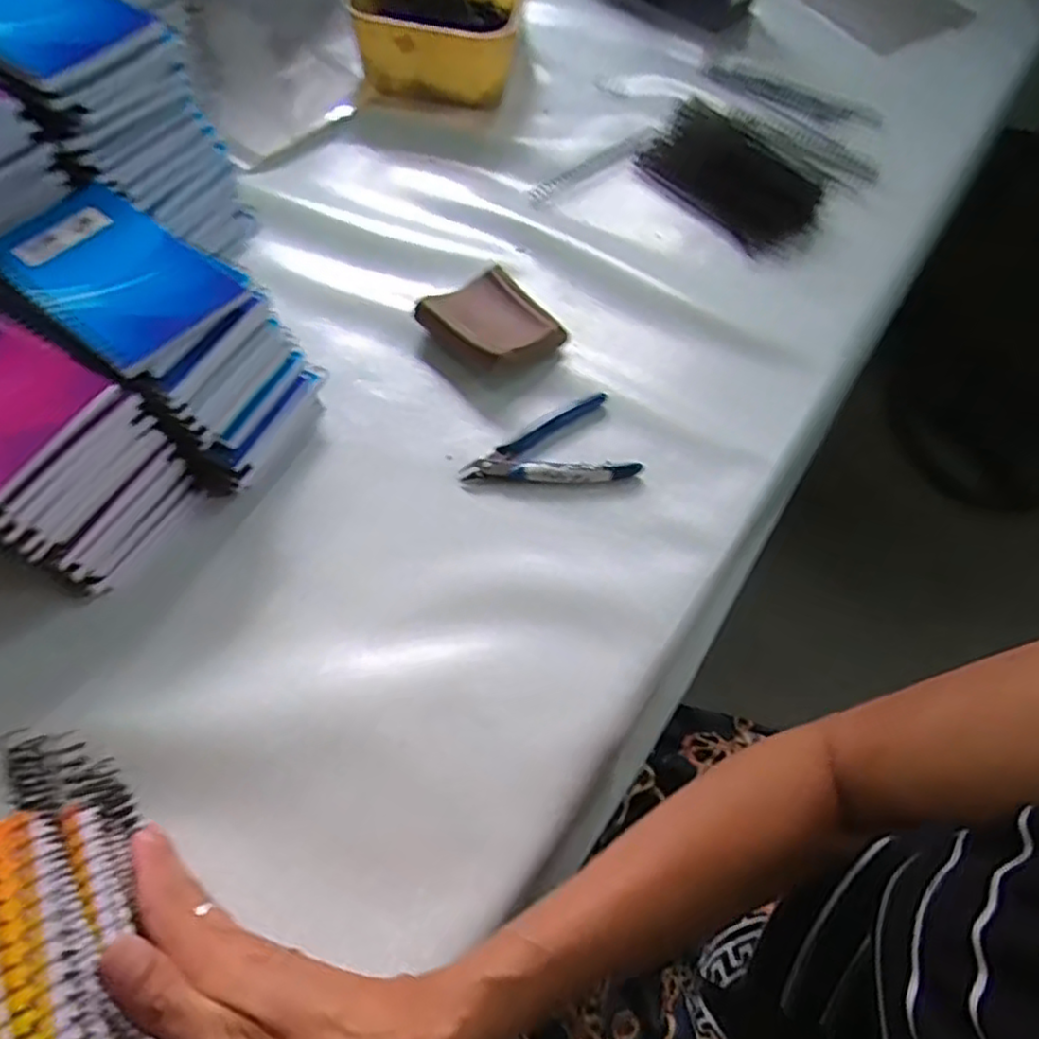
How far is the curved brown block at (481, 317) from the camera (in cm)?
51.2
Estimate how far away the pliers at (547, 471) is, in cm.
46.7
